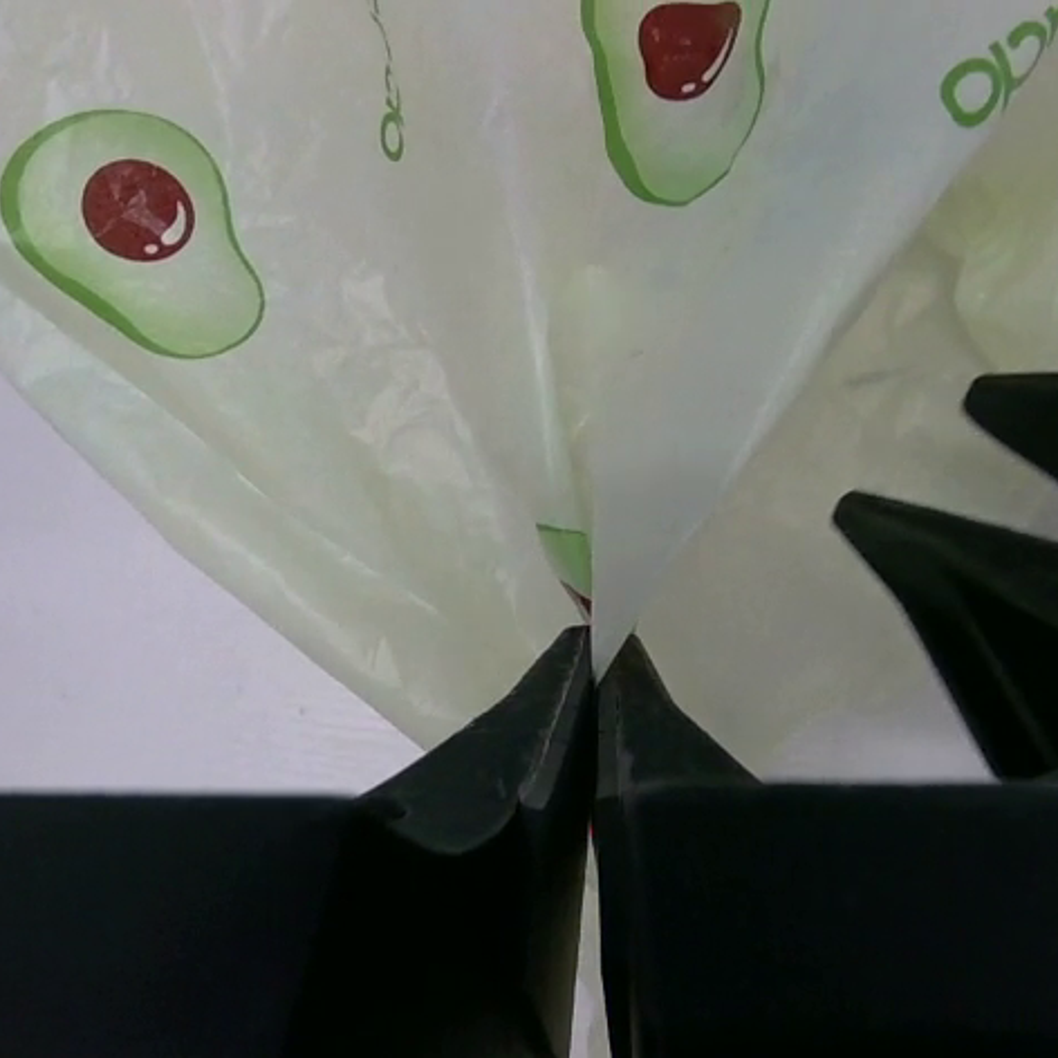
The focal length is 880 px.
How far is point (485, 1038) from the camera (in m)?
0.067
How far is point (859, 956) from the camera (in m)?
0.030
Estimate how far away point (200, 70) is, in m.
0.310
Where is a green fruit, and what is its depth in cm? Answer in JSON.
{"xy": [113, 198], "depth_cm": 31.5}
